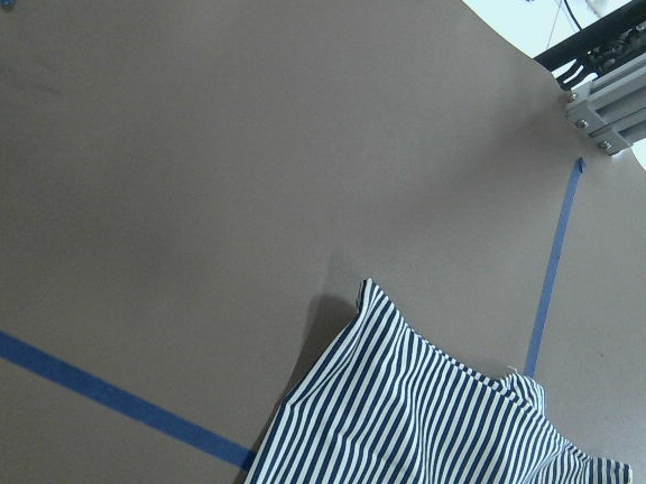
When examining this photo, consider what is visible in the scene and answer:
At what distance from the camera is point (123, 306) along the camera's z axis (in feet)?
0.863

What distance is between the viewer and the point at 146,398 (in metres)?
0.256

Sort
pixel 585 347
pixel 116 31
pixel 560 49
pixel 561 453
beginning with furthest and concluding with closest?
pixel 560 49 > pixel 585 347 > pixel 561 453 > pixel 116 31

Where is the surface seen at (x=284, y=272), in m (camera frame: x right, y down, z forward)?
(-0.023, 0.018, 0.308)

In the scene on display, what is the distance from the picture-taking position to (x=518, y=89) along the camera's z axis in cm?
45.3

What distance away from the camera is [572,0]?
73.2 centimetres

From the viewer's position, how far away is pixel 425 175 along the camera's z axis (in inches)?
14.89

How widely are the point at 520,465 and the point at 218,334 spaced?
0.219m

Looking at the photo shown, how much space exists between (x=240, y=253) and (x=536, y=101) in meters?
0.315

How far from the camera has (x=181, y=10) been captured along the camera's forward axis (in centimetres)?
32.0

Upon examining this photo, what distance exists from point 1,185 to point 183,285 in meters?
0.097

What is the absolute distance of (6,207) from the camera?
251 millimetres

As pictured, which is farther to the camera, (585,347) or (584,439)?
(585,347)

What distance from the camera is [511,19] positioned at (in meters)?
0.655

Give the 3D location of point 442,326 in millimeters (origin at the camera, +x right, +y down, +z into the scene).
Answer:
(81, 58, 352)

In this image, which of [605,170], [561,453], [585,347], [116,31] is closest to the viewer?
[116,31]

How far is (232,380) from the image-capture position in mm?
278

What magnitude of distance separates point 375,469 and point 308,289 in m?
0.111

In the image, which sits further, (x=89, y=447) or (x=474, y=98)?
(x=474, y=98)

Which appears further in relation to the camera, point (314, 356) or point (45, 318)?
point (314, 356)

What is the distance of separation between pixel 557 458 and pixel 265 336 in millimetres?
236

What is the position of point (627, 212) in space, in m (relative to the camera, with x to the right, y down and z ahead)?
(0.287, -0.028, 0.484)

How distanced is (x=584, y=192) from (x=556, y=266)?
88mm
